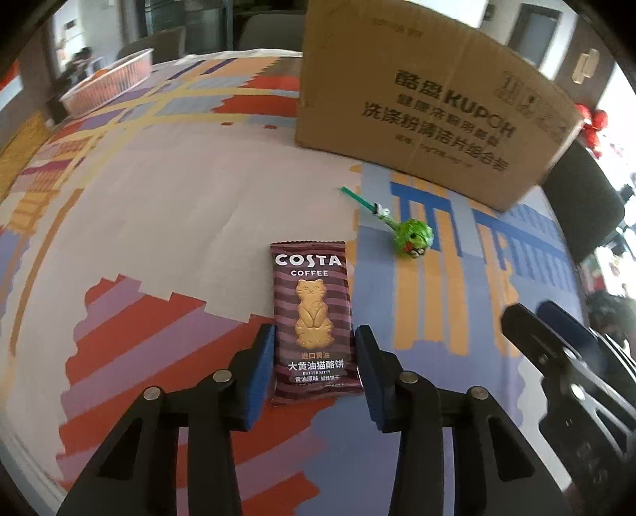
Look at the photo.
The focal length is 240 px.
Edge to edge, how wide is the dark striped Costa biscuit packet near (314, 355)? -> 3.9 cm
